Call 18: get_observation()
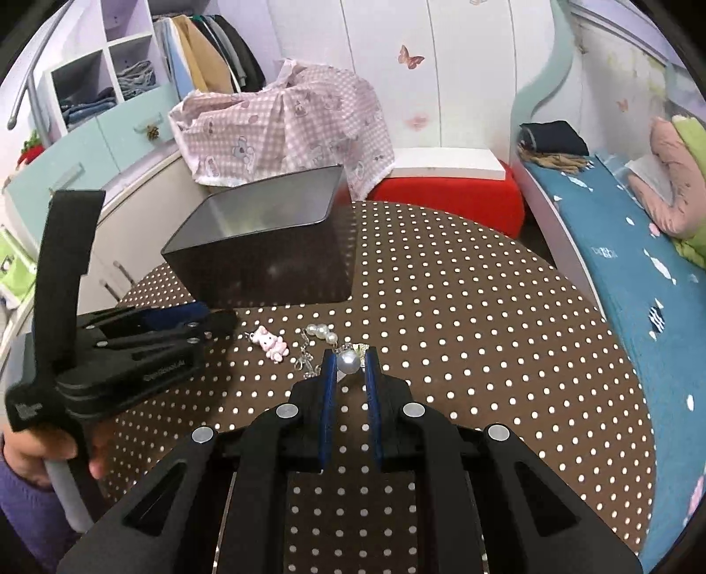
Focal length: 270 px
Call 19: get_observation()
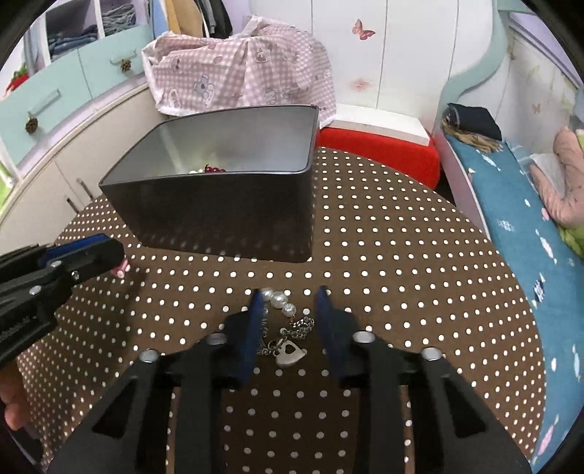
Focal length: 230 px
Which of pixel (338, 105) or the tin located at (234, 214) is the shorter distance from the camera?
tin located at (234, 214)
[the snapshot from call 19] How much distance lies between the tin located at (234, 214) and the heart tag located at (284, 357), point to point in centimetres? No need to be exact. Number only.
8
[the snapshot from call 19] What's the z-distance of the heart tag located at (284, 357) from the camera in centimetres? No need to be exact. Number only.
11
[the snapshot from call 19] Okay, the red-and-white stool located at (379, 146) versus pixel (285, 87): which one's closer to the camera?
pixel (285, 87)
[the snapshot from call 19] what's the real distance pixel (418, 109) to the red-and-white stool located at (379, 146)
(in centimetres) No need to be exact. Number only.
47
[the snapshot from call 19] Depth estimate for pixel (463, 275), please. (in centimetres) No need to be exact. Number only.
13
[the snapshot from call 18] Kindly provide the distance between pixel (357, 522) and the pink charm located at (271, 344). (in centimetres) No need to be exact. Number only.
12
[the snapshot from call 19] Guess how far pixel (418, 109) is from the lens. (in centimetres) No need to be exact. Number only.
101
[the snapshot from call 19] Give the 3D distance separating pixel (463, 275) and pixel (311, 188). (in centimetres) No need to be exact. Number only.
13
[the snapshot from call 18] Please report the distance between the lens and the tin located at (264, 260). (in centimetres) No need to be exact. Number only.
17
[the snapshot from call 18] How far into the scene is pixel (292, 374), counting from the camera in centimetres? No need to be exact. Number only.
17
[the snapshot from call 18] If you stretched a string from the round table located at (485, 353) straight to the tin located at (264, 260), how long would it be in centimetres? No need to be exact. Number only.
15
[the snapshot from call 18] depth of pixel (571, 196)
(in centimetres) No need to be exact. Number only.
70
